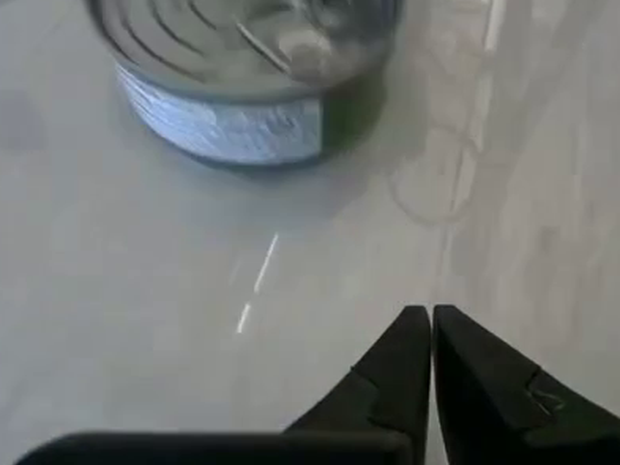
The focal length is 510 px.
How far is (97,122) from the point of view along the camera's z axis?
0.17m

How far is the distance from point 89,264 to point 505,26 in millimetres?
165

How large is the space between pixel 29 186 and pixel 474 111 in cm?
13.8

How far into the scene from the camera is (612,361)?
0.13 metres

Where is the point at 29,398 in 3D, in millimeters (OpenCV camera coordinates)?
(-65, 39, 130)

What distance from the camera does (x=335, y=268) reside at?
0.473ft

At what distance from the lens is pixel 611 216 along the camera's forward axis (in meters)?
0.15

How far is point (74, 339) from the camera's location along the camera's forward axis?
13.6cm

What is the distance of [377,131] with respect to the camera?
0.17 meters

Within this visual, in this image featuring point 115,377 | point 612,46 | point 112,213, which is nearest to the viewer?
point 115,377

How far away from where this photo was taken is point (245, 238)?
149 mm

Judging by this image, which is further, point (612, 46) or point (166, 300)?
point (612, 46)

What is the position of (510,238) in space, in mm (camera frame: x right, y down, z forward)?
(59, 2, 144)

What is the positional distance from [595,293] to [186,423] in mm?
114

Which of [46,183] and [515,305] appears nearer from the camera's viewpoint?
[515,305]

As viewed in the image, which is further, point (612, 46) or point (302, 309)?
point (612, 46)

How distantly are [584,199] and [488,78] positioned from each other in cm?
5.6

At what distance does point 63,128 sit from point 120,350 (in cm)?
7.5

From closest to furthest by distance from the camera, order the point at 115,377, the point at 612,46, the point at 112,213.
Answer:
the point at 115,377 → the point at 112,213 → the point at 612,46

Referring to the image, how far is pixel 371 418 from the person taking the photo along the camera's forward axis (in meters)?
0.06

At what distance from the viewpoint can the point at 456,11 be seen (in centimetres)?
19.2

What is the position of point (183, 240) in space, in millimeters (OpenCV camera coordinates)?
(-34, 2, 148)

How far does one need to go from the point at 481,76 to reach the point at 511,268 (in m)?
0.08
